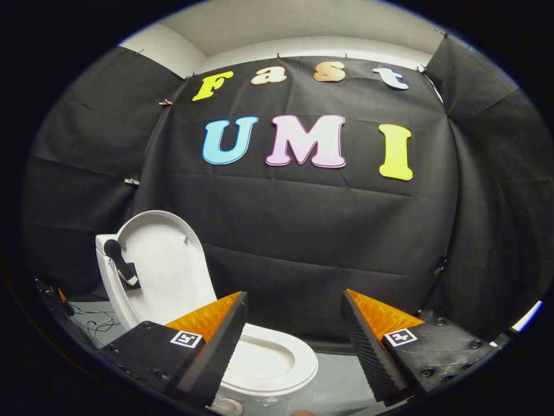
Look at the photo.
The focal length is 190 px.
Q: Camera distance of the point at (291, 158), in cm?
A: 83.2
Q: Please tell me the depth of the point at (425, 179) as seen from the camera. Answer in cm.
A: 63.7
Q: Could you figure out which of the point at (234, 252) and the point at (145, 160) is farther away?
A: point at (145, 160)
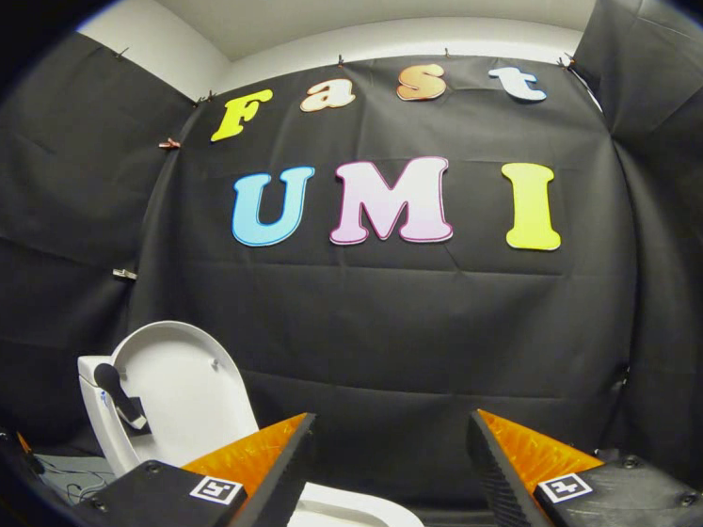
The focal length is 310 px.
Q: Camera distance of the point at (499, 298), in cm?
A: 72.6
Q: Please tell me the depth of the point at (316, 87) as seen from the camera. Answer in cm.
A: 125.0
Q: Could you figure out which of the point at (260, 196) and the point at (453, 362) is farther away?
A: point at (260, 196)
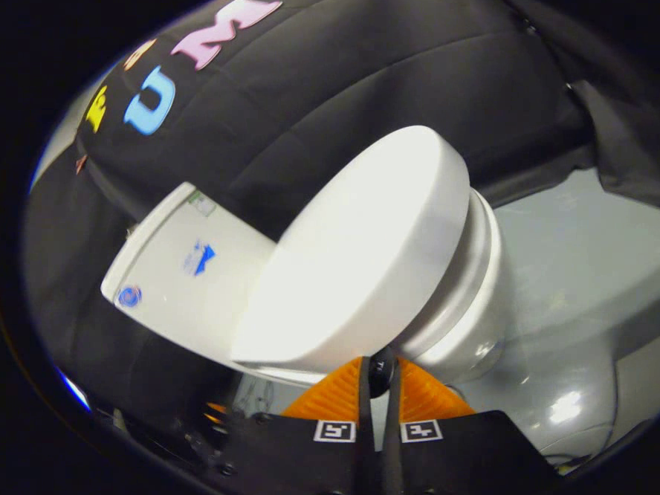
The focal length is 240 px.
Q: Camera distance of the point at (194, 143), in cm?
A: 69.5
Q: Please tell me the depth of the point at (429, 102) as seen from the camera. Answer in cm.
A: 45.9
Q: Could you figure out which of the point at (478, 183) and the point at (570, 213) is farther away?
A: point at (478, 183)
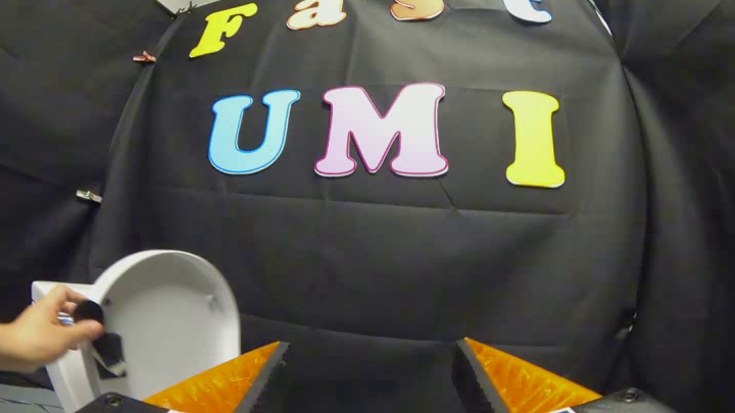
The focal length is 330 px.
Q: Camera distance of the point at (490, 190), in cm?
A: 79.1
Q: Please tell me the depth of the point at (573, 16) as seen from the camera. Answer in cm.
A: 84.7
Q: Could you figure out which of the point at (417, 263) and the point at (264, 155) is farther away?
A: point at (264, 155)
